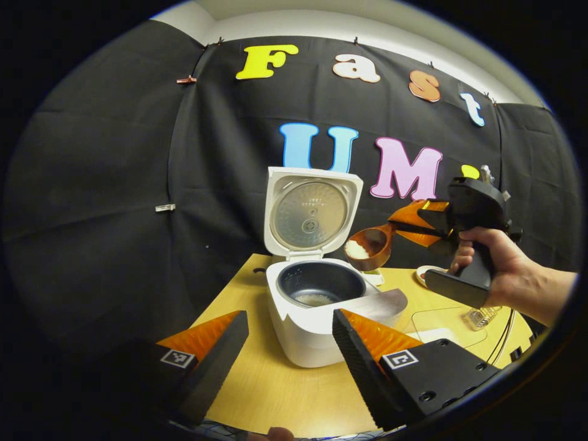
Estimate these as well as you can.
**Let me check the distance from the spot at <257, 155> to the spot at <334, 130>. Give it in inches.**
13.9 inches.

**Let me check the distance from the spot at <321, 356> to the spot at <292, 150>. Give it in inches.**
31.3 inches.

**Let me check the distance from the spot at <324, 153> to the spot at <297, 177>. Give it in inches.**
16.8 inches.

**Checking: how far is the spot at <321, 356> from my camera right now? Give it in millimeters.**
270 millimeters.

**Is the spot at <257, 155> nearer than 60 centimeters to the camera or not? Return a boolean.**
False

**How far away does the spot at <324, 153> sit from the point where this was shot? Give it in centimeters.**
77.1 centimeters.

